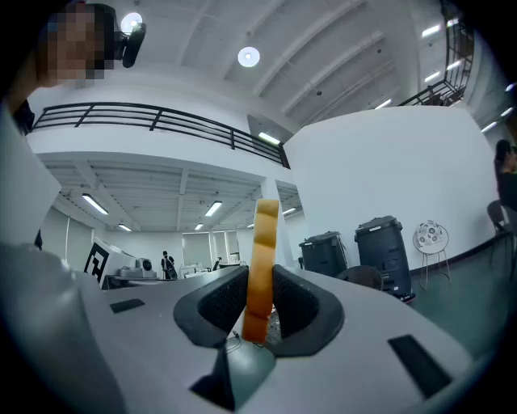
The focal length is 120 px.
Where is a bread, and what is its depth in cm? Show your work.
Pixel: (262, 259)
Endpoints: (248, 269), (272, 272)
Size in the image = sqrt((272 - 248)^2 + (272 - 269)^2) = 24 px
Actual size ≈ 2.1 cm
Distance from the camera = focal length * actual size / size in the image = 120 * 2.1 / 24 = 10.5 cm
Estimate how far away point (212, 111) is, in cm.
246.9
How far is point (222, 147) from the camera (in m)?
1.927
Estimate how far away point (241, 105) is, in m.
3.197
